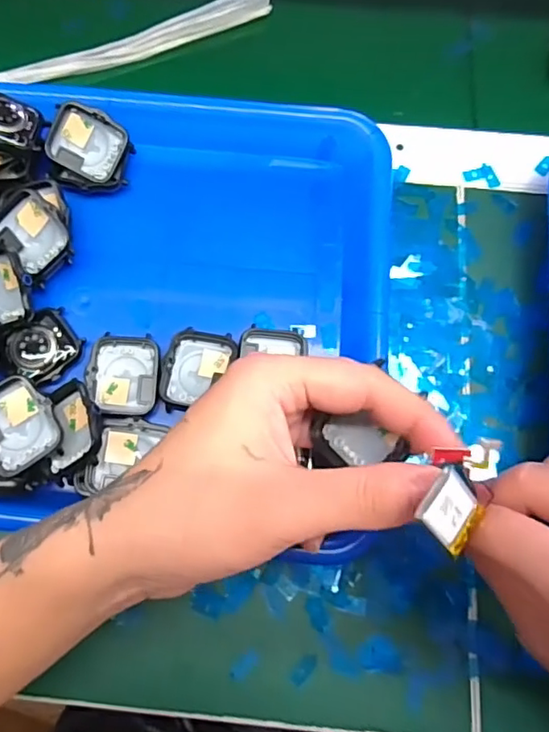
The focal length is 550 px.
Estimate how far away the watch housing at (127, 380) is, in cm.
30.2
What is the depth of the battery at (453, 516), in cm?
17.1
